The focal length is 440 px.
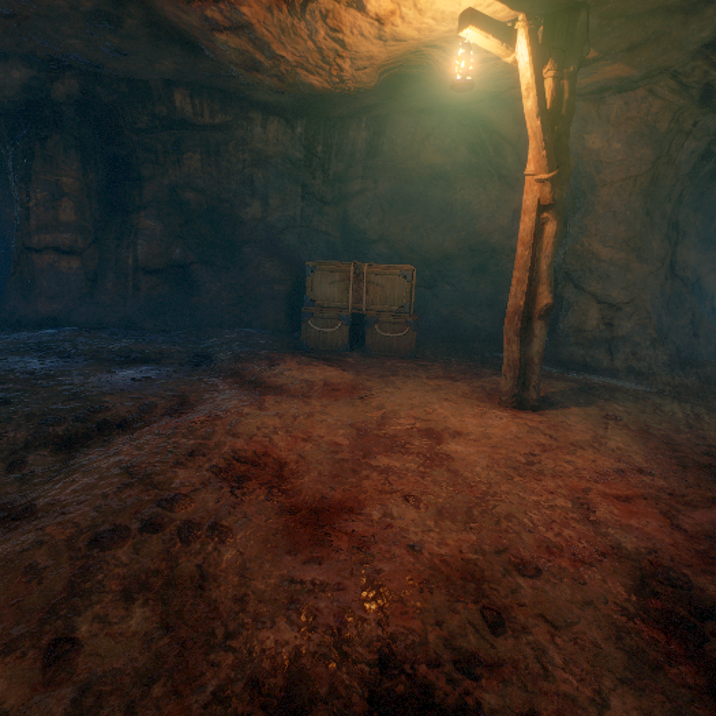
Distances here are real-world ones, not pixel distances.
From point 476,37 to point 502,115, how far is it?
17.5 ft

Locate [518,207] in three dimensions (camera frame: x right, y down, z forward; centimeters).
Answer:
(378, -355, 1005)

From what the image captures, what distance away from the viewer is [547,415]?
17.7 feet

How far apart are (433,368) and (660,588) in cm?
517

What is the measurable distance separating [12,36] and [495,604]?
10553mm

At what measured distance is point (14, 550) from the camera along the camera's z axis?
2388mm

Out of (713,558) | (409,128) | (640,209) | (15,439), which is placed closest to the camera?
(713,558)

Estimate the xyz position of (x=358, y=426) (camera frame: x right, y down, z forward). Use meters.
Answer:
(0.00, 0.71, 4.66)

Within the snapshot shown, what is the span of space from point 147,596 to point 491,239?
10.3 m

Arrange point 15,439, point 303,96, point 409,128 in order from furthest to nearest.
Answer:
point 409,128 → point 303,96 → point 15,439

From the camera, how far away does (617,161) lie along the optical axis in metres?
7.78

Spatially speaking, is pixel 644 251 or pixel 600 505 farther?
pixel 644 251

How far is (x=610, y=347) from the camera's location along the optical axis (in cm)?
828

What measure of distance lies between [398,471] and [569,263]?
7247mm

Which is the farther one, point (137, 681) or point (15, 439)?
point (15, 439)

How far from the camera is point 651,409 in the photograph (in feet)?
19.6

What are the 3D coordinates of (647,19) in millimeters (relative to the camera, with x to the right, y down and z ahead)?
(3626, -4249, 5237)

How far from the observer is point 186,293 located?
1106 centimetres

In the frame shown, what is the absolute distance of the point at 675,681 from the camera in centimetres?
199

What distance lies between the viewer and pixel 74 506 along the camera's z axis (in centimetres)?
280

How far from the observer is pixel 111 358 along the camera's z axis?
7.03 m

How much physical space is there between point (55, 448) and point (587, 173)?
9484 mm

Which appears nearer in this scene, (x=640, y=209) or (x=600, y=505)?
(x=600, y=505)
